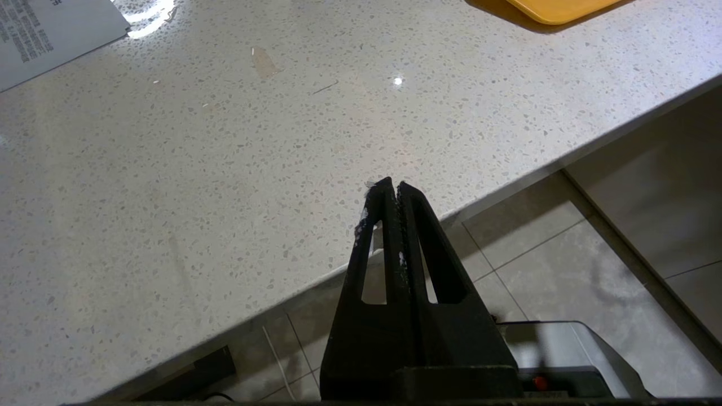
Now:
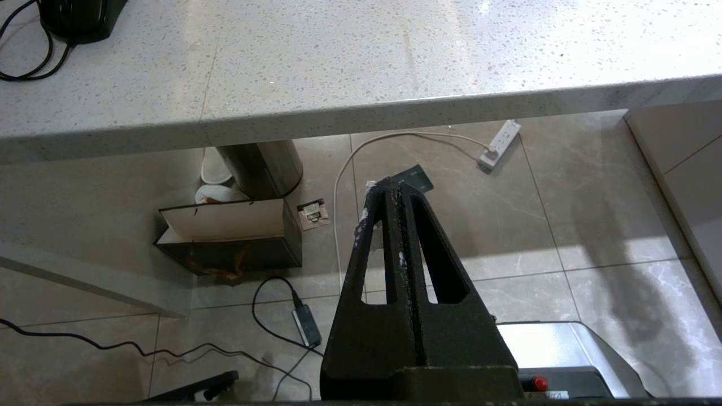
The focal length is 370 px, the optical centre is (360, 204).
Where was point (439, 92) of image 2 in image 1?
[227, 318]
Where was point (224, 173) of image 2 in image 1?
hidden
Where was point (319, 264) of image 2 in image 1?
[254, 361]
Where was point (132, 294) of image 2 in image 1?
out of view
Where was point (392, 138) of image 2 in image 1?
hidden
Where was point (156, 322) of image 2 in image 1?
out of view
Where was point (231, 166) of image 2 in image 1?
hidden
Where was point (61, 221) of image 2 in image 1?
out of view
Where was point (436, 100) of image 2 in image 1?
[227, 331]
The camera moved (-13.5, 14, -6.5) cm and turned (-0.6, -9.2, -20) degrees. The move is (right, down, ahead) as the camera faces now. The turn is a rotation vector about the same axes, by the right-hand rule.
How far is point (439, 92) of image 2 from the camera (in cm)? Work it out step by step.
Same point in image 1: (227, 318)
Lens distortion: small
Without the rotation = (227, 318) rotated by (0.6, 9.2, 20) degrees = (262, 269)
Disparity in x = 262 - 439 = -177 px
Pixels from centre = 262 - 360 = -98 px
Depth = (focal length * move right - pixels from centre * move ahead) / disparity = (370 * (-13.5) - (-98) * (-6.5)) / (-177) = (-4995 - 637) / (-177) = -5632 / (-177) = 31.8 cm
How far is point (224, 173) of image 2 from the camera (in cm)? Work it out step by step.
Same point in image 1: hidden, so can't triangulate
Depth: about 119.3 cm
